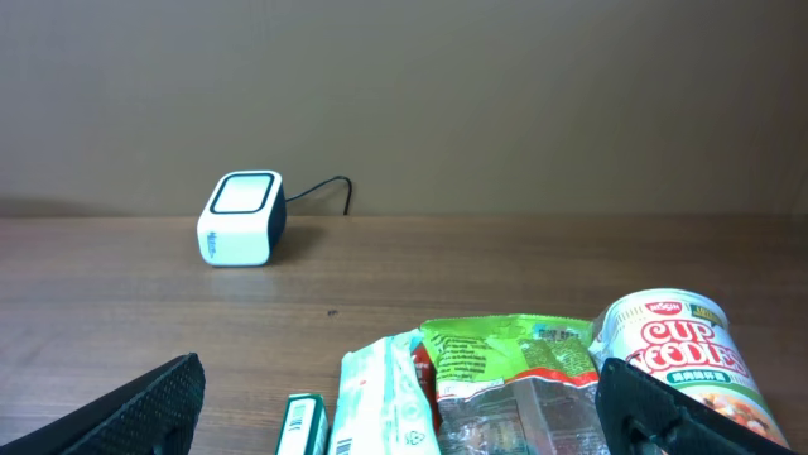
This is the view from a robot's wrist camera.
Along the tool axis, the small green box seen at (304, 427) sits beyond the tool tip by 108 millimeters.
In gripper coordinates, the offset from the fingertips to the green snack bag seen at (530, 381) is 87 millimeters to the right, 138 millimeters down and 136 millimeters forward.
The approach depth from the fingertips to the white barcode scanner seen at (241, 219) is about 379 millimeters.
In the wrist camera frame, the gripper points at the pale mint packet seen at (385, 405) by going down.
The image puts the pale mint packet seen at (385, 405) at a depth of 262 millimeters.
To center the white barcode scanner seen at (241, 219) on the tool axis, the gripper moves 194 millimeters to the left and 125 millimeters down.
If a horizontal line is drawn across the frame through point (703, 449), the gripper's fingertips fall above it.
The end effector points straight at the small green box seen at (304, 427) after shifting 60 millimeters to the left and 149 millimeters down.
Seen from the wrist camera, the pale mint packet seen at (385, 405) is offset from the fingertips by 10 millimeters to the left.
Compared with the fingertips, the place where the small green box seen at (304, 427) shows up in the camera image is lower.
